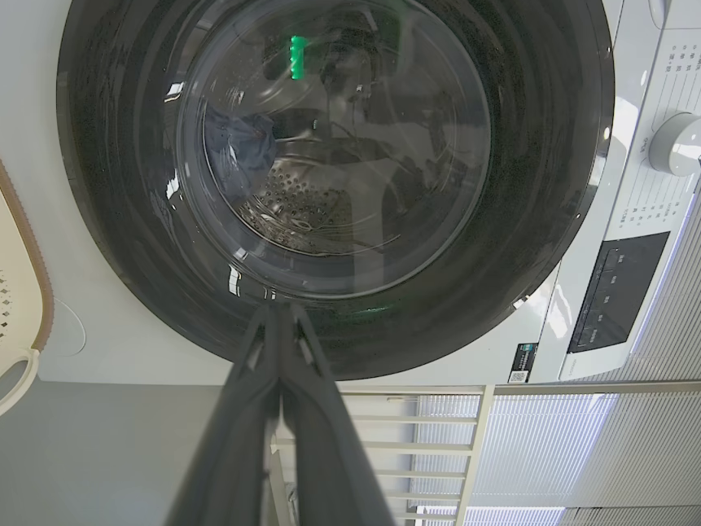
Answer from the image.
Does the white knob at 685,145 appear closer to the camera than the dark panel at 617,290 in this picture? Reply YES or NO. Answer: YES
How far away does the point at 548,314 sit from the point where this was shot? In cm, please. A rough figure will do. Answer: 46 centimetres
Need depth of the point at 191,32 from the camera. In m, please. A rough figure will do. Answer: 0.31 metres
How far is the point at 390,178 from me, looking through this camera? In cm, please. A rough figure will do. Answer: 41 centimetres
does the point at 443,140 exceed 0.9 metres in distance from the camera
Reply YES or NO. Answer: NO
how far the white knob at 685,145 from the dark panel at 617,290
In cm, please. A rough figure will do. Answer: 15 centimetres
